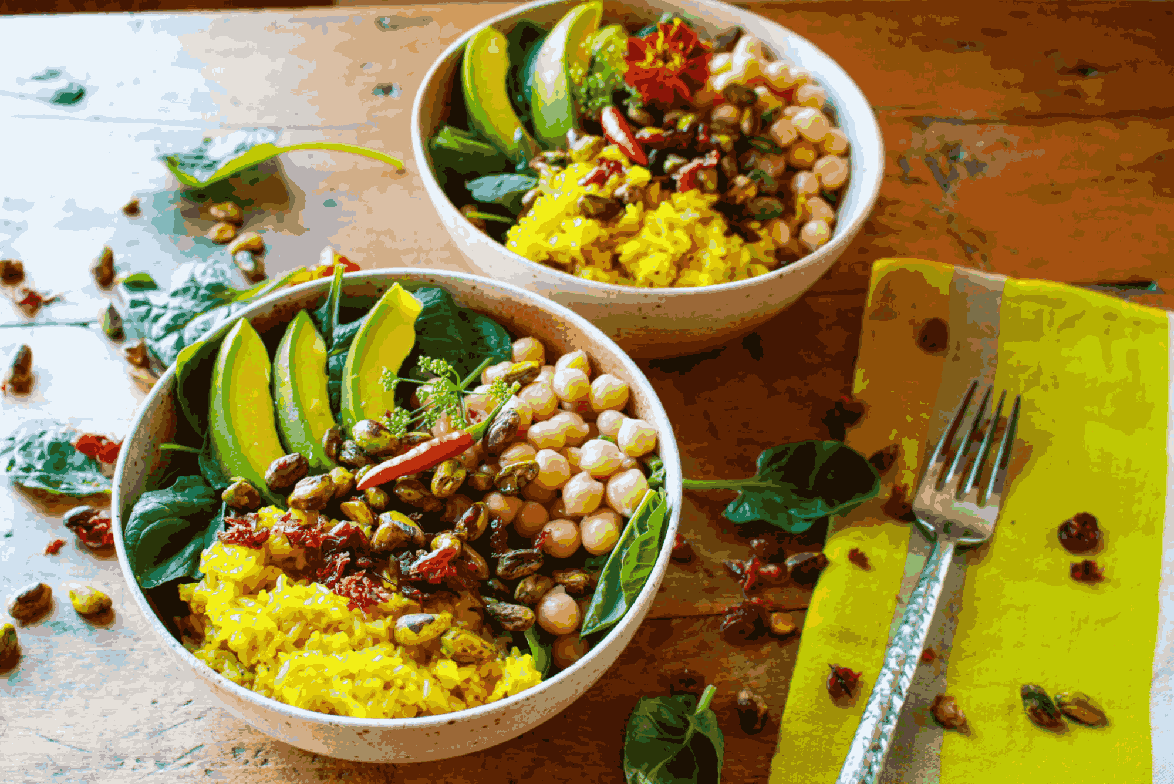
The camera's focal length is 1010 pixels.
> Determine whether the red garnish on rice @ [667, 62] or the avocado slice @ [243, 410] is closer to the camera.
The avocado slice
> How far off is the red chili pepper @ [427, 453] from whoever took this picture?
30.8 cm
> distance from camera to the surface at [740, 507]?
36.6 cm
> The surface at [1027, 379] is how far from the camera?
39.8 cm
